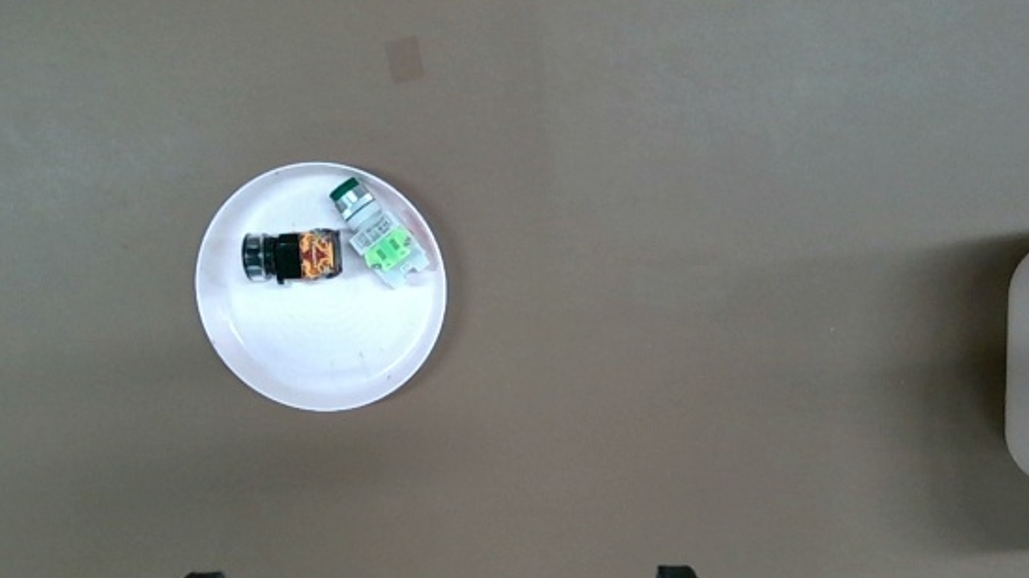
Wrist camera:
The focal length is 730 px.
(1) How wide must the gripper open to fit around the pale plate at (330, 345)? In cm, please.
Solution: 18.6
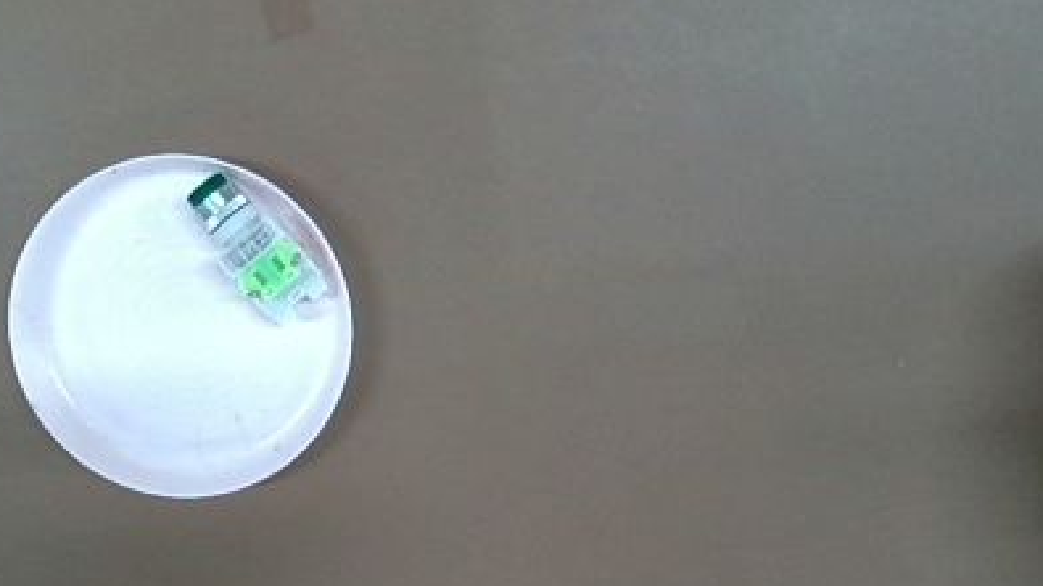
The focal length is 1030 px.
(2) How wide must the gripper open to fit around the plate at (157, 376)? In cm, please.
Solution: 18.6
